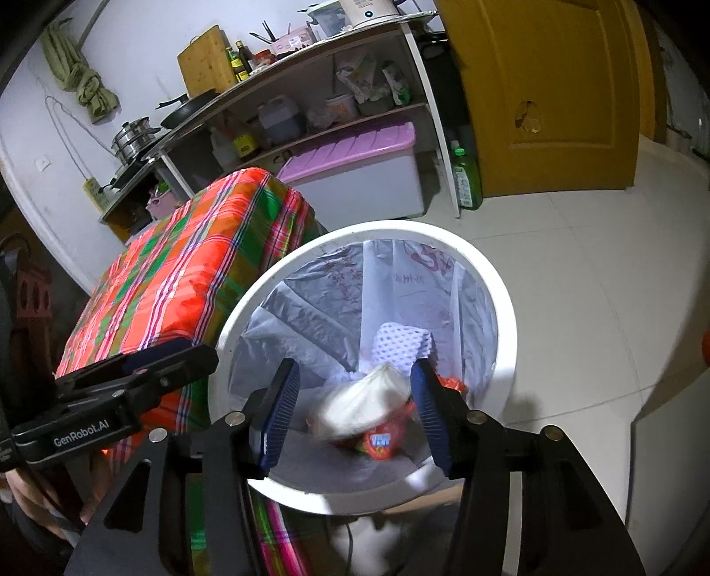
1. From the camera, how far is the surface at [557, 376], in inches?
Maybe 19.1in.
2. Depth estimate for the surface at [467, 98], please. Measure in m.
About 0.653m from the camera.
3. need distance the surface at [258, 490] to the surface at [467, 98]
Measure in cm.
Approximately 102.5cm.
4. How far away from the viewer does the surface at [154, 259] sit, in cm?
35.4cm, roughly.
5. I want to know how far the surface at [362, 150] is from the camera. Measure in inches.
32.5in or so.
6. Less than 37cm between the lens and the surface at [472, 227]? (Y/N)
N
